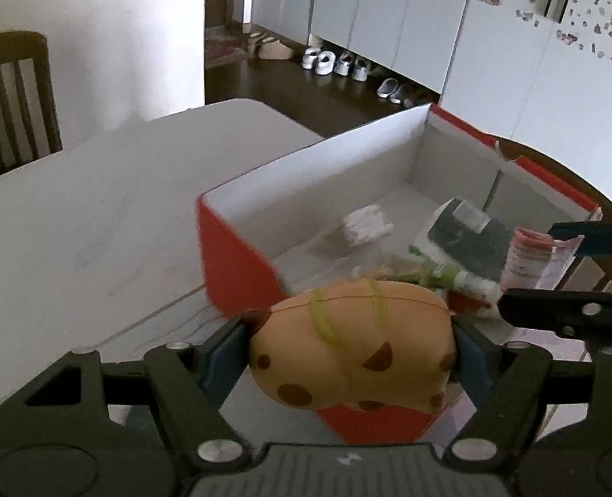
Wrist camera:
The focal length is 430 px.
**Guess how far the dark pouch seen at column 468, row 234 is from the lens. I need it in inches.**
14.7

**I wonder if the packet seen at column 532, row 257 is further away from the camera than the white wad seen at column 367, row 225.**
no

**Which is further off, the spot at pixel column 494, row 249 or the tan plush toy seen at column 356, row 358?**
spot at pixel column 494, row 249

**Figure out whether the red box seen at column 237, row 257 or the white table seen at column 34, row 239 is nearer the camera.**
red box

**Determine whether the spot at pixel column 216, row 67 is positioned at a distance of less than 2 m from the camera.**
no

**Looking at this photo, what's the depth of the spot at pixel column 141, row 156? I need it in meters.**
0.499

